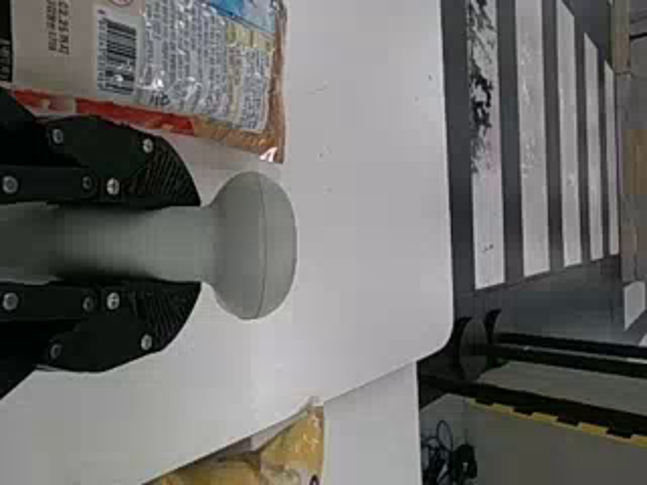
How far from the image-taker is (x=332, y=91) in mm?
389

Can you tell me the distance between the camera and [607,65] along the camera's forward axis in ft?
16.066

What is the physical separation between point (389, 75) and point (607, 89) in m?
5.677

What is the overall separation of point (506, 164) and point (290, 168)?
258.2 cm

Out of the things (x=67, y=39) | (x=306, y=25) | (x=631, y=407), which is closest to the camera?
(x=67, y=39)

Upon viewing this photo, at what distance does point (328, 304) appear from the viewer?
0.381 m

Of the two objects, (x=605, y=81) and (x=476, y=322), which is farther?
(x=605, y=81)

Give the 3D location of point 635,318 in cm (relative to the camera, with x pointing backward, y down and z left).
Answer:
(-611.9, 109.3, -449.3)

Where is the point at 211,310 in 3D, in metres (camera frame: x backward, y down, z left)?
(-0.299, 0.046, 0.076)

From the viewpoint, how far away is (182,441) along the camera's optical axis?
0.283 m

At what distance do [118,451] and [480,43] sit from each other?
2663mm

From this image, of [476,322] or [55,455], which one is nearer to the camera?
[55,455]

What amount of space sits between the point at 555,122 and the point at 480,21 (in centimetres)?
139.8

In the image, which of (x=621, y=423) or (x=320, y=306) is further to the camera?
(x=621, y=423)

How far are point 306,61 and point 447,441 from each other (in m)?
2.085

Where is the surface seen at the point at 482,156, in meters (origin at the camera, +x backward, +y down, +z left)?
(-2.389, -0.475, -0.876)

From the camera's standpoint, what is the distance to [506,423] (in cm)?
202.7

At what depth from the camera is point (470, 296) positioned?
225.2 cm

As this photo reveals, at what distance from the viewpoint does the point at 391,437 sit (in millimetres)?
504

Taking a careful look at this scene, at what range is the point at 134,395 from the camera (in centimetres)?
26.2

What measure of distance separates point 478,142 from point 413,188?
2.068 meters

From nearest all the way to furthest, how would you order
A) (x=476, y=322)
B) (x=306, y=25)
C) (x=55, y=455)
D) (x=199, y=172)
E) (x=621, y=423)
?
(x=55, y=455) < (x=199, y=172) < (x=306, y=25) < (x=621, y=423) < (x=476, y=322)

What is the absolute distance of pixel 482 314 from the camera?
235.9 cm
